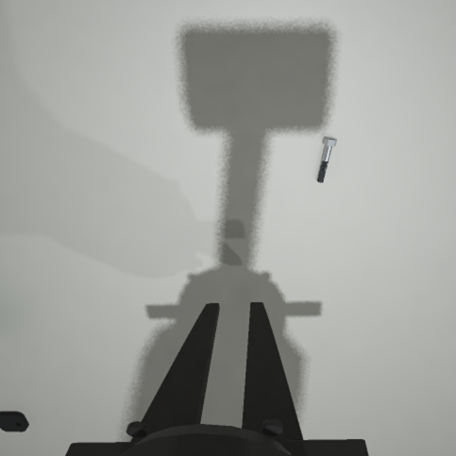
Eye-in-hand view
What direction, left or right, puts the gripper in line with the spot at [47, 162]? Left.
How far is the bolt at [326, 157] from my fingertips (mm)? 78 mm.
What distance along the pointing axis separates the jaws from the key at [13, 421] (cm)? 1.1 cm.
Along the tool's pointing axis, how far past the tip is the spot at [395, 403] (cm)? 1.3 cm.
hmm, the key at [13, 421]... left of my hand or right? Left.
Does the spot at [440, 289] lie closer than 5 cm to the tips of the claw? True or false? False.
